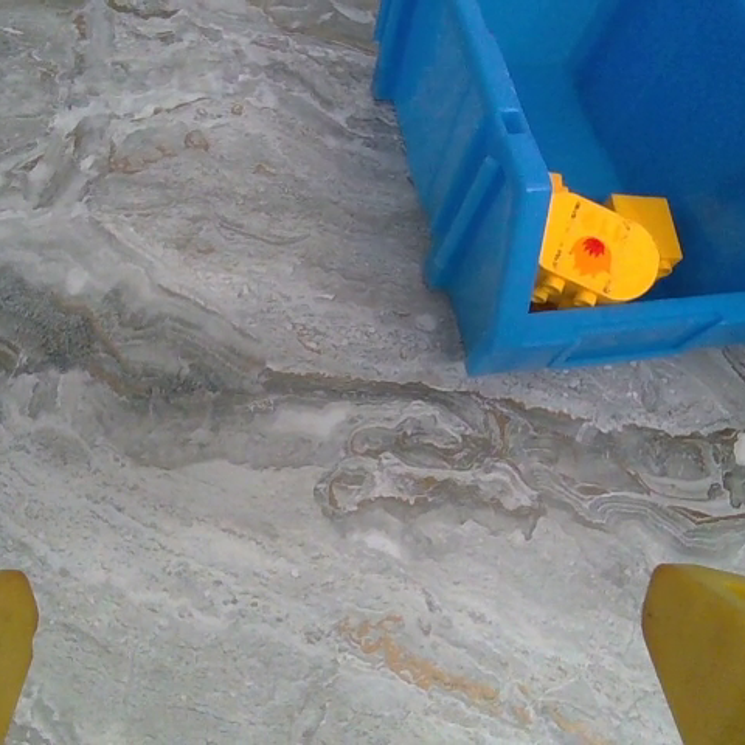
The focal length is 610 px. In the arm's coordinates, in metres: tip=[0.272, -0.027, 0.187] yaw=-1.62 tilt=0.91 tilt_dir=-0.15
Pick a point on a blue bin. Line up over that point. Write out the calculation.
Blue bin: at (677, 100)
Spot straight below the gripper: (282, 644)
Offset right in the picture ≈ 0.191 m
Offset up in the picture ≈ 0.254 m
Picture right, in the arm's axes = (cos(yaw), sin(yaw)) = (cos(-1.62), sin(-1.62)) = (-0.049, -0.999)
Picture up, in the arm's axes = (-sin(yaw), cos(yaw)) = (0.999, -0.049)
Move = offset right · picture right + offset up · picture up = 0.191 · (-0.049, -0.999) + 0.254 · (0.999, -0.049) = (0.244, -0.203) m
Target = tip + move = (0.272, -0.027) + (0.244, -0.203) = (0.516, -0.230) m
Length of the move = √(0.244² + (-0.203)²) = 0.317 m
Lined up before moving (within 0.02 m)? 0.317 ≥ 0.02, so no
